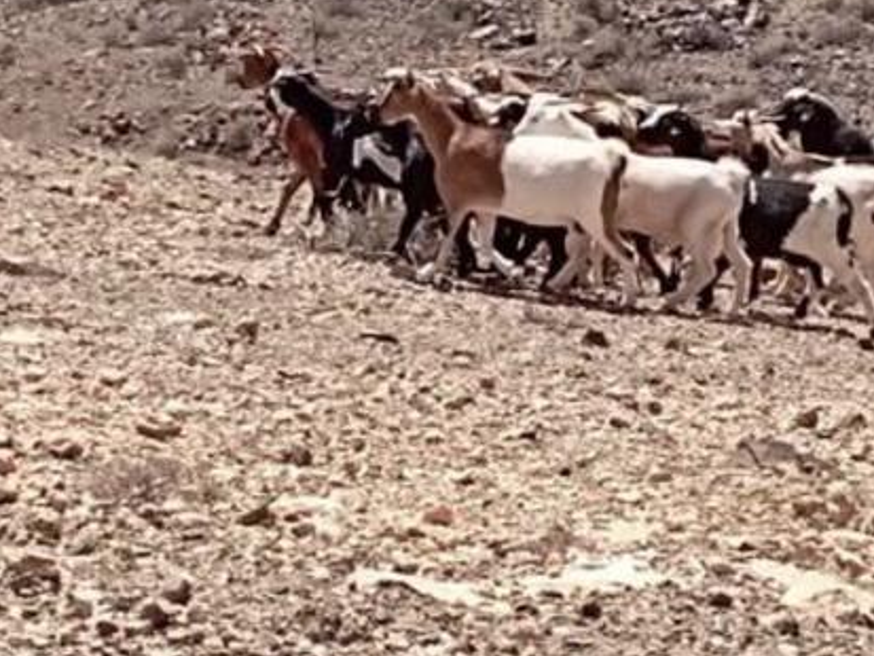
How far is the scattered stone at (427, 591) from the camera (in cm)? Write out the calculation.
Edges: (350, 577), (503, 603)
True size ≈ 36.5 cm
Size in the image = sqrt((503 - 350)^2 + (603 - 577)^2) = 155 px
Focal length ≈ 3130 px
Distance from the camera = focal length * true size / size in the image = 3130 * 36.5 / 155 = 737.1 cm
